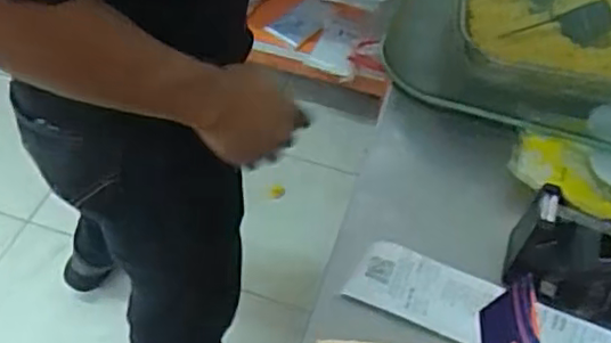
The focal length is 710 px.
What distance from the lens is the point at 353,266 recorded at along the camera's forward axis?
608 mm

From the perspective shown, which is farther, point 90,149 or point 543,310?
point 90,149

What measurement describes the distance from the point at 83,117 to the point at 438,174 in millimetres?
348

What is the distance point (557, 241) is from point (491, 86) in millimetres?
212

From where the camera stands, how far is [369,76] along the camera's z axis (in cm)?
164.1

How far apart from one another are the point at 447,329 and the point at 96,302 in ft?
3.383

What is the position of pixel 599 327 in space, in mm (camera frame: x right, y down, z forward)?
(231, 122, 571)

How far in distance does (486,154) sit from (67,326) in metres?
1.042

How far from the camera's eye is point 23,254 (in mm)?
1548

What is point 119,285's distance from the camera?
142.7 centimetres

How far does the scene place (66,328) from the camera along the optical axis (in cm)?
144.0

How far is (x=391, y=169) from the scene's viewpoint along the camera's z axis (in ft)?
2.227

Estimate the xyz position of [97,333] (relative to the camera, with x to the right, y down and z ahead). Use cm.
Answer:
(-40.5, 31.2, 141.3)

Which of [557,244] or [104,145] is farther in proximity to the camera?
[104,145]

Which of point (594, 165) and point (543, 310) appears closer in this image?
point (543, 310)

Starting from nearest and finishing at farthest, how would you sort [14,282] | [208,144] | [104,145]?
[208,144]
[104,145]
[14,282]

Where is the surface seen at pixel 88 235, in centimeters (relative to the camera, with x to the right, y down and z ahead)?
(-41.0, 11.8, 135.2)

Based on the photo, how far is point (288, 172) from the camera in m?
1.649

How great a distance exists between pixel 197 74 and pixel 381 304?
0.237 meters

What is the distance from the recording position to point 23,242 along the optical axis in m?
1.558

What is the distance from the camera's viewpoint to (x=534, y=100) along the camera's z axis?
71.4 cm

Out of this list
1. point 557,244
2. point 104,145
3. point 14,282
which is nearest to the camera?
point 557,244

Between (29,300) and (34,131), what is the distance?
2.940ft
